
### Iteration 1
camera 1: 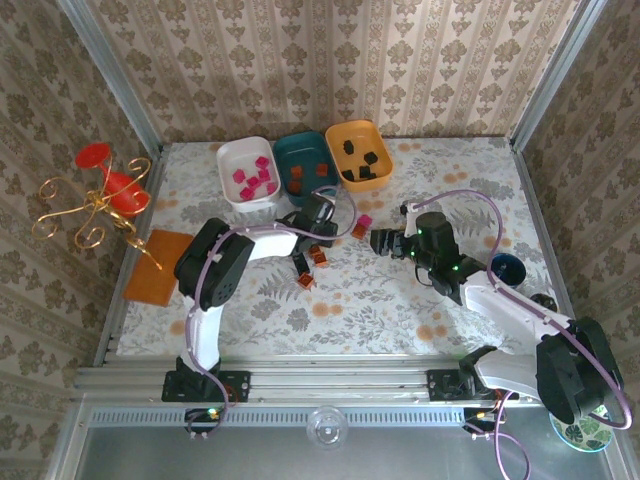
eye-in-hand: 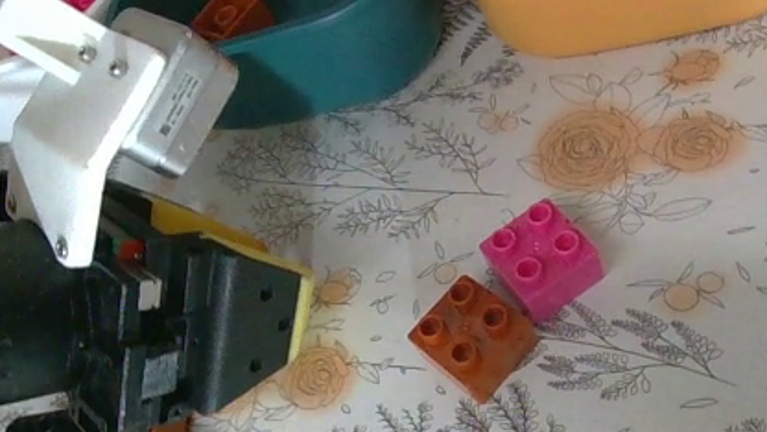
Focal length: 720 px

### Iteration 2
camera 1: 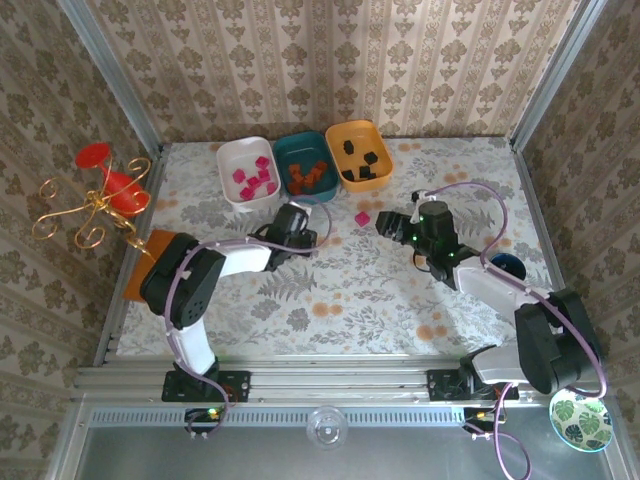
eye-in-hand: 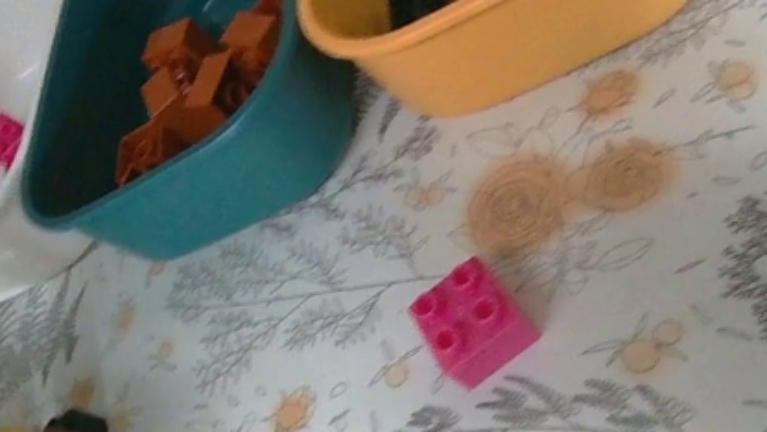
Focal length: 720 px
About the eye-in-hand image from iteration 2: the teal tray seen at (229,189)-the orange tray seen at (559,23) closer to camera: The orange tray
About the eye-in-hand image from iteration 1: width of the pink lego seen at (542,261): 3.2 cm
